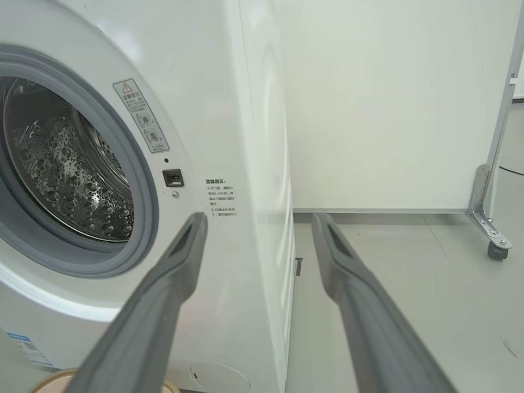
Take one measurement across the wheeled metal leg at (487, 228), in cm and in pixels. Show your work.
Physical span ≈ 27.2 cm
Edge pixels: (474, 177), (496, 259)
Span in the image = √((496 - 474)² + (259 - 177)²) = 85 px
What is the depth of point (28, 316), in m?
0.519
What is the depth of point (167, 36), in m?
0.241
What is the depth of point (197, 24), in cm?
23.1
